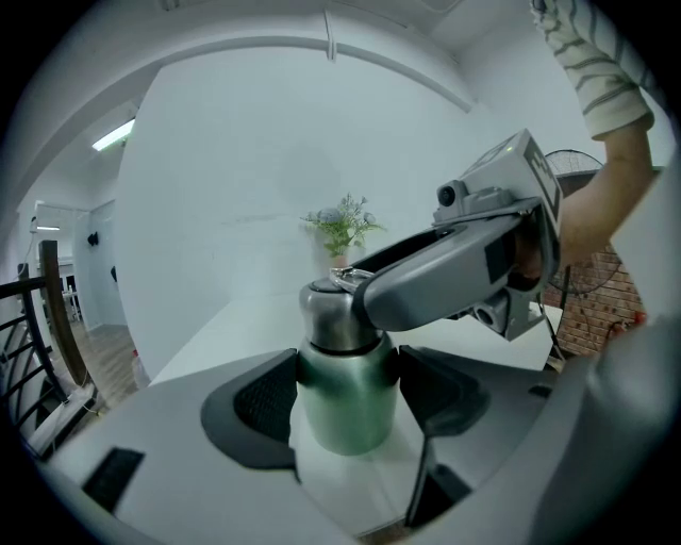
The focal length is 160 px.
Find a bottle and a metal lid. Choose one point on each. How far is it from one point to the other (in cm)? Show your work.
Bottle: pixel (346, 374), depth: about 9.0 cm
Metal lid: pixel (334, 328), depth: about 9.2 cm
Gap across the image: about 3.1 cm
Depth gap = 9.2 - 9.0 = 0.2 cm
Straight-line distance = sqrt(gap across the image^2 + depth gap^2) = sqrt(3.1^2 + 0.2^2) = 3.1 cm
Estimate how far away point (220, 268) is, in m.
0.491
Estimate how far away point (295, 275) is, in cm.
57.3
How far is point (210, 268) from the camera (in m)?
0.479
